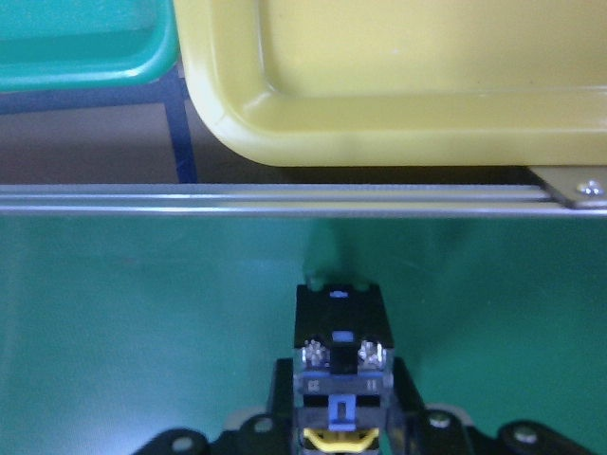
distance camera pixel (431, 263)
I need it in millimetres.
175 mm
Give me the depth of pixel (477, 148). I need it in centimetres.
16.5 cm
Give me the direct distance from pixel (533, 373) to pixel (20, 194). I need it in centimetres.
22.4 cm
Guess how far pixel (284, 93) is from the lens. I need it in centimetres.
19.4 cm
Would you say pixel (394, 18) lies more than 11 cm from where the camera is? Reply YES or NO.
YES
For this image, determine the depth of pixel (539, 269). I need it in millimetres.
173 mm
